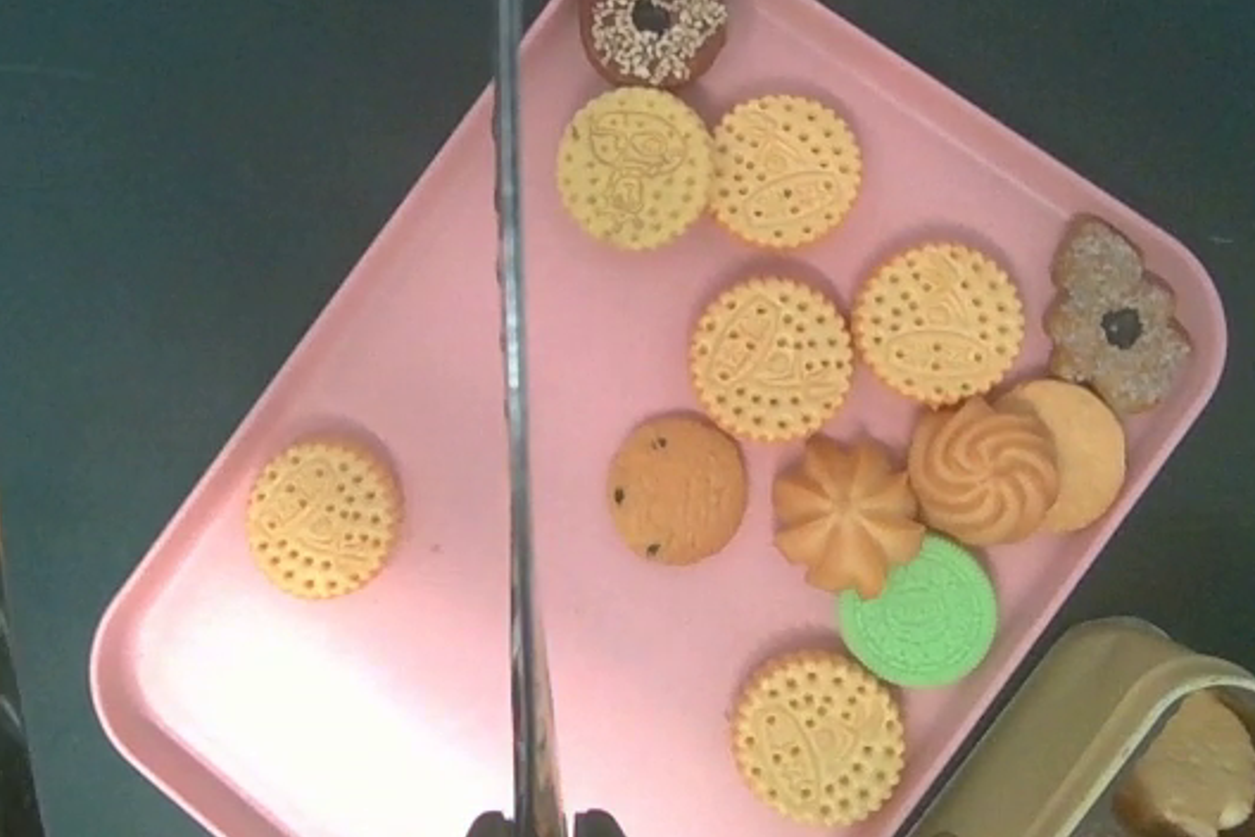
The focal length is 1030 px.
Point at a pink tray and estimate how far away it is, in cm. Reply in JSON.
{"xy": [312, 714], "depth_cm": 31.6}
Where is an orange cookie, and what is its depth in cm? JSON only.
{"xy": [676, 469], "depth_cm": 30.3}
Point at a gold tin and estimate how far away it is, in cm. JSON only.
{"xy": [1025, 797], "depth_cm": 26.2}
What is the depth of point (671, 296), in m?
0.31
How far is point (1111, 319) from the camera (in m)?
0.29
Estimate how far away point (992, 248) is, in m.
0.30
